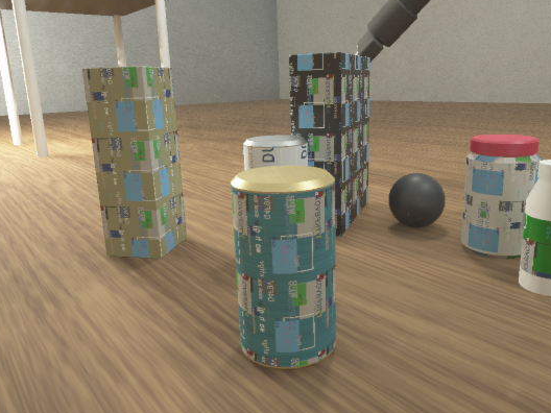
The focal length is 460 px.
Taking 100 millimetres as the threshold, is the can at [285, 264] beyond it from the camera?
Yep.

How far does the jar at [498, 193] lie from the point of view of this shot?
Approximately 433 millimetres.

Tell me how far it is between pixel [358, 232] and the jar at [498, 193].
Approximately 169 millimetres.

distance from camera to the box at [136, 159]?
Approximately 467 millimetres.

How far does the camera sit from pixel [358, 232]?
Approximately 551 millimetres.

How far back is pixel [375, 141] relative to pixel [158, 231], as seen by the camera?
Approximately 852 millimetres.

